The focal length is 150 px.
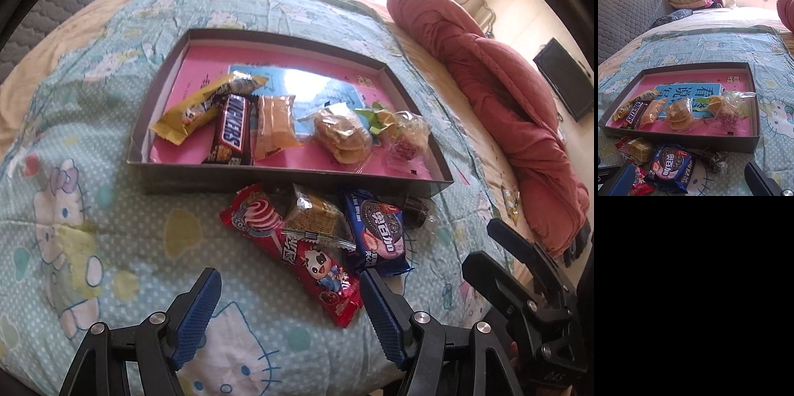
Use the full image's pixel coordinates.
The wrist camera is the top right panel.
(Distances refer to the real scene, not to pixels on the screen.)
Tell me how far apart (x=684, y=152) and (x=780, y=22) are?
1.058 meters

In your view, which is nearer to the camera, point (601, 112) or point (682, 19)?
point (601, 112)

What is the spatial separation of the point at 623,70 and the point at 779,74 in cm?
54.3

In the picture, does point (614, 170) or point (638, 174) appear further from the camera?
point (638, 174)

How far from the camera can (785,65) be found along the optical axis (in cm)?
37.9

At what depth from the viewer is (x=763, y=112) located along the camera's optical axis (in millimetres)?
250

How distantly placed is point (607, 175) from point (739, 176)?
0.534ft

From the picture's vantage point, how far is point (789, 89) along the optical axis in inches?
11.54

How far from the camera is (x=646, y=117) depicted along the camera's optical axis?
0.251 m

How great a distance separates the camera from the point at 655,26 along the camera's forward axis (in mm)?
1196

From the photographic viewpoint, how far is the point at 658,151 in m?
0.193

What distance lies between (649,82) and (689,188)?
312mm

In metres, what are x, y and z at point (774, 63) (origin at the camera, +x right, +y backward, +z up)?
(0.236, -0.389, 0.113)

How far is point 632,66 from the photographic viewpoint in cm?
54.1

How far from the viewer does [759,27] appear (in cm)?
63.0

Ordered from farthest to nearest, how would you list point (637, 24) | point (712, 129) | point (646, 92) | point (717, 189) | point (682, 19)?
point (682, 19) > point (637, 24) > point (646, 92) > point (712, 129) > point (717, 189)

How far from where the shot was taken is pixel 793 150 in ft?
0.568

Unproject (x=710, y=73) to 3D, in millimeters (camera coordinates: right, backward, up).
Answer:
(39, -376, 66)

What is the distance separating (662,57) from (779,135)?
473 mm

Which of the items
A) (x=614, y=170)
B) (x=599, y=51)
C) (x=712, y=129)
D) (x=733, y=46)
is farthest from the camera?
(x=599, y=51)

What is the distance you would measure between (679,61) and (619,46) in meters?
0.637

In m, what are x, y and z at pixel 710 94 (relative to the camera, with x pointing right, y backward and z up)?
(0.030, -0.308, 0.008)

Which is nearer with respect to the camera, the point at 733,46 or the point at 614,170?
the point at 614,170
